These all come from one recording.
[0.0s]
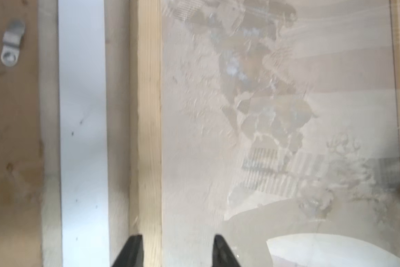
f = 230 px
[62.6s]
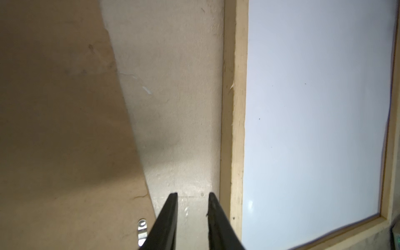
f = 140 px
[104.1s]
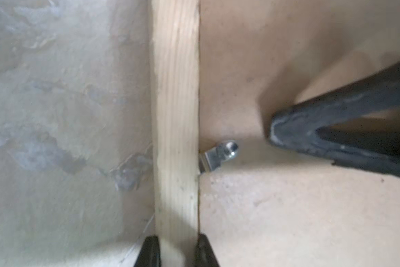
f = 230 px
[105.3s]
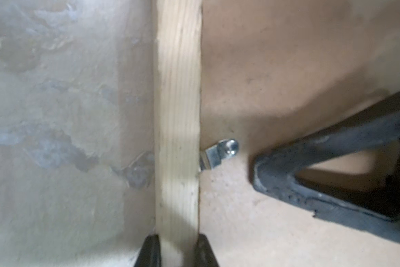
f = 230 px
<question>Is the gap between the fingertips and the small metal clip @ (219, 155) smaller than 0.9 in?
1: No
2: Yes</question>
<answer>1</answer>
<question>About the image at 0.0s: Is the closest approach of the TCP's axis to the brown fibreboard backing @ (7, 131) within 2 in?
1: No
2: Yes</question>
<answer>1</answer>
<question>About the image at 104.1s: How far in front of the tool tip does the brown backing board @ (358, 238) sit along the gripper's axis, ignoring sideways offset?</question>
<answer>0.7 in</answer>
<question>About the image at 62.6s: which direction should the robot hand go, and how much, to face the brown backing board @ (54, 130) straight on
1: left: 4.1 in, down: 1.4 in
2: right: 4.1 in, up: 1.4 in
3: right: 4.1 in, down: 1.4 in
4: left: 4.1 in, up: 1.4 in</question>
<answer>4</answer>
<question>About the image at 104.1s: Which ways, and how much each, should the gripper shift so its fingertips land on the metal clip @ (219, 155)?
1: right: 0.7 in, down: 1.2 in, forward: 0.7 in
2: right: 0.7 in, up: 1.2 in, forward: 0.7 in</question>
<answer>2</answer>
